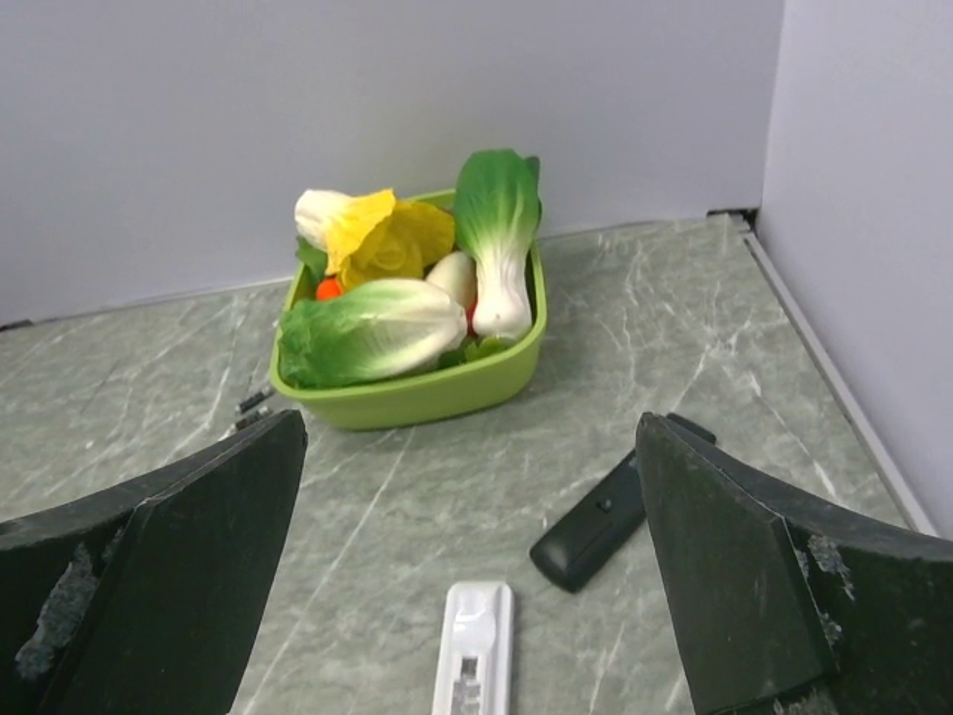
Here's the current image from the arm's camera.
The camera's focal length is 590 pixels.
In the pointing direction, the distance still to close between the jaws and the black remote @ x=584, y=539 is 9 cm.
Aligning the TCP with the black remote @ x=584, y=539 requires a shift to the right.
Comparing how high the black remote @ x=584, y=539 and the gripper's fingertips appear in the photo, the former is lower.
